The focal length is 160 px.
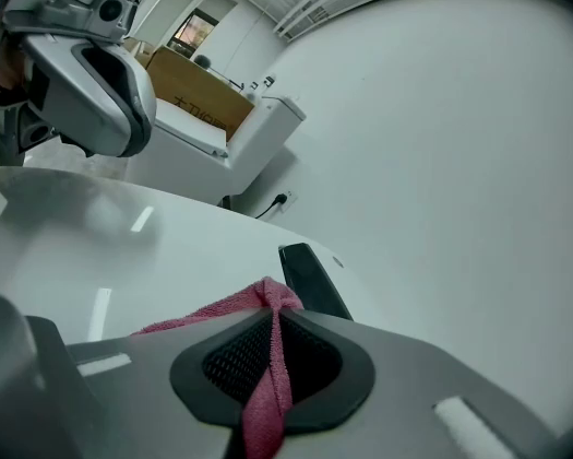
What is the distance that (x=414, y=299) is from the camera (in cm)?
26.0

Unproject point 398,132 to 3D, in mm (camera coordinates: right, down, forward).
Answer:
(324, -271, 379)

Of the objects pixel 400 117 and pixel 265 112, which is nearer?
pixel 400 117

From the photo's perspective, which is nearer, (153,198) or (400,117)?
(153,198)

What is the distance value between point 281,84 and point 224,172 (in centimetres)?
147.0

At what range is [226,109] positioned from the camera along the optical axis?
2.482ft

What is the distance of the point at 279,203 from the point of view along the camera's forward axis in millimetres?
644

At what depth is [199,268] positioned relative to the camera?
0.388ft

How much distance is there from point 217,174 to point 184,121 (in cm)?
27.8

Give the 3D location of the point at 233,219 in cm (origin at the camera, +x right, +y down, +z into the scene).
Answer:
(-6.3, -1.2, 18.9)

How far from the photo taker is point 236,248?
15.8 cm

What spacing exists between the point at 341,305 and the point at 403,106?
601mm

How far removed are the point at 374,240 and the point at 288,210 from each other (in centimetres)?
32.7

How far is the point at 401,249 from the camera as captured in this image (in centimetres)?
30.9

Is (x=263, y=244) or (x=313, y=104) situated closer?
(x=263, y=244)

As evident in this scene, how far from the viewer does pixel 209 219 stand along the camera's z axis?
0.164 meters

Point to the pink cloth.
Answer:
(261, 411)

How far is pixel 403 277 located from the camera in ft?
0.949
